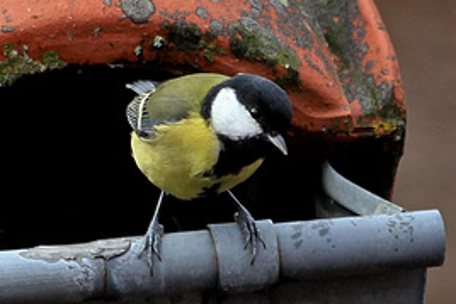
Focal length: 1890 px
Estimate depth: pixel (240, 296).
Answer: The camera is 59.2 cm from pixel (240, 296).
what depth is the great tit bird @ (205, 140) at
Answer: 71.5 cm or so.
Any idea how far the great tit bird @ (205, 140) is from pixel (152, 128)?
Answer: The distance is about 2.2 cm.
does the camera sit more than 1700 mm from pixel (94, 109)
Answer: No
